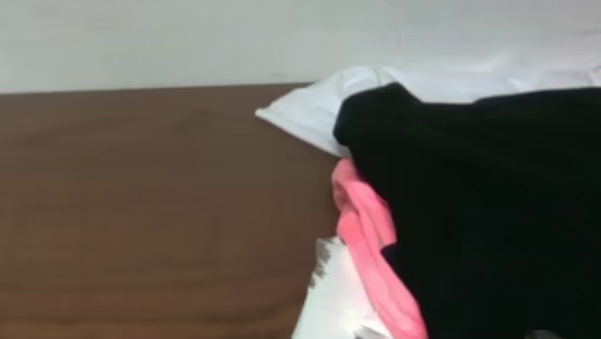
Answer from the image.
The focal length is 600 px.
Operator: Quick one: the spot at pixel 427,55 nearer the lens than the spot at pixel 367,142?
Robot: no
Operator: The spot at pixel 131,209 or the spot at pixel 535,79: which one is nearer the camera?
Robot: spot at pixel 131,209
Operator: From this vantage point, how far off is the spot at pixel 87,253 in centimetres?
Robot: 37.3
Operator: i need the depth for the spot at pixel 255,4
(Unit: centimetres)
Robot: 58.0
